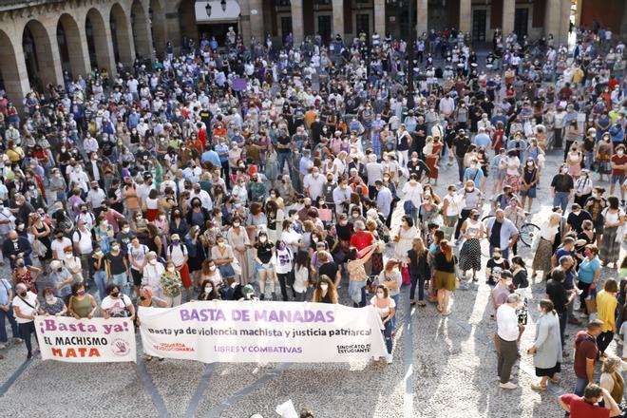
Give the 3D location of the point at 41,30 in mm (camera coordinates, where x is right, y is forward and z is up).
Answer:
(-11704, 30031, 7660)

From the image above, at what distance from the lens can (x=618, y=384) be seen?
8.20m

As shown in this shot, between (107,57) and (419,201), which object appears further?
(107,57)

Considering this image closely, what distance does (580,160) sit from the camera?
51.1 feet

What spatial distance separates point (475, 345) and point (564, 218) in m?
4.06

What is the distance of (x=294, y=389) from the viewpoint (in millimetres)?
10125

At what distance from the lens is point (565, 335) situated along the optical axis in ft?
36.2

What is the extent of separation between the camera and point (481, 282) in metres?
12.9

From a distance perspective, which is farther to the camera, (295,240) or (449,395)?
(295,240)

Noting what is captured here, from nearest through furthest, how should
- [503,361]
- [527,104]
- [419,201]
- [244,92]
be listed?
[503,361], [419,201], [527,104], [244,92]

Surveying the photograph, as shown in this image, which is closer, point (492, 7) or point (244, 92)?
point (244, 92)

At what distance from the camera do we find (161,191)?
609 inches

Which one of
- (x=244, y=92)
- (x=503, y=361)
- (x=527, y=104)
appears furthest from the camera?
(x=244, y=92)

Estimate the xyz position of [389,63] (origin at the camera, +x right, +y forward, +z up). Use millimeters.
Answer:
(3458, 31578, 6594)

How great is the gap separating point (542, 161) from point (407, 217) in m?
5.61

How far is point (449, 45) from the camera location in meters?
34.5

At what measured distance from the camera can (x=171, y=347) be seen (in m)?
10.7

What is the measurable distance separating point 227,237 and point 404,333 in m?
3.69

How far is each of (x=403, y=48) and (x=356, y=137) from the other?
55.2ft

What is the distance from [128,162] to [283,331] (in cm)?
882

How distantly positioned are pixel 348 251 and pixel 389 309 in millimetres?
2437

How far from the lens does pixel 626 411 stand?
27.0 feet

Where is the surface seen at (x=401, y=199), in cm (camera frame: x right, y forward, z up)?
(218, 1730, 22)
